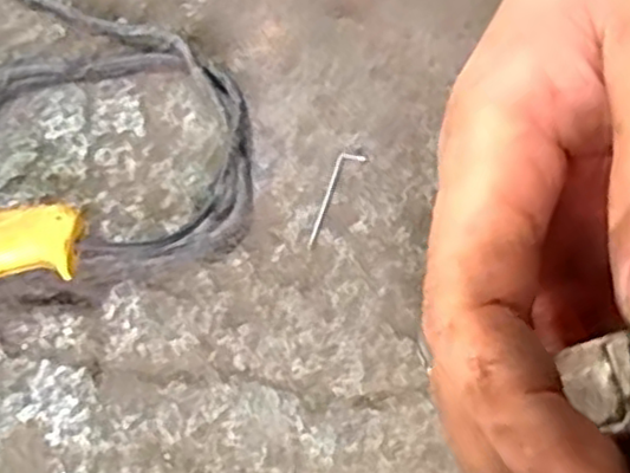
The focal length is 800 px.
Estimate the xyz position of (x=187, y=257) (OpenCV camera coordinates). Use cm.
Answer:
(-8.2, 1.4, 54.8)

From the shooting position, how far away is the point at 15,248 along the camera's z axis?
20.47 inches

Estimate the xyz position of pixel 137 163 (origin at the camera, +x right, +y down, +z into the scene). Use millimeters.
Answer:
(-125, -52, 605)

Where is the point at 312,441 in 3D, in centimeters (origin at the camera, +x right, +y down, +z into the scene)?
(0.0, 12.1, 47.4)

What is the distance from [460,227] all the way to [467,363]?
0.03 meters

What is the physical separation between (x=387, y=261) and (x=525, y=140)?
388 millimetres

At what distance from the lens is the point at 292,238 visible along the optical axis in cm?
55.9

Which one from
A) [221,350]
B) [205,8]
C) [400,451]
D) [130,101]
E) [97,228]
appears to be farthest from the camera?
[205,8]

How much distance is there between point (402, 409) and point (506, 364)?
350mm

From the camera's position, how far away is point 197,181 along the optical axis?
592 mm

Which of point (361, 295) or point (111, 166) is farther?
point (111, 166)

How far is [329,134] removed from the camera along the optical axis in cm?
61.2

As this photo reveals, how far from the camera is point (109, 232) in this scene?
572 mm

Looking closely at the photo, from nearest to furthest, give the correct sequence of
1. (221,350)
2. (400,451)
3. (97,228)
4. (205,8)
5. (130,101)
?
(400,451)
(221,350)
(97,228)
(130,101)
(205,8)

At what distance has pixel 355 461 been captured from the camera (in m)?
0.46

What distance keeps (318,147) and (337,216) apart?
6.6 cm

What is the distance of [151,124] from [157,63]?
0.06 m

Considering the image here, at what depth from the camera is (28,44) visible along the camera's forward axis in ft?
2.26

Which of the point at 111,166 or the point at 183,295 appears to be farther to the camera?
the point at 111,166

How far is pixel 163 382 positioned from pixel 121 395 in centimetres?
2.5

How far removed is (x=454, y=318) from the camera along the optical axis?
5.78 inches

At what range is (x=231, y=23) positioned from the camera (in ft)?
2.28

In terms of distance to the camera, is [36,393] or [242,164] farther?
[242,164]
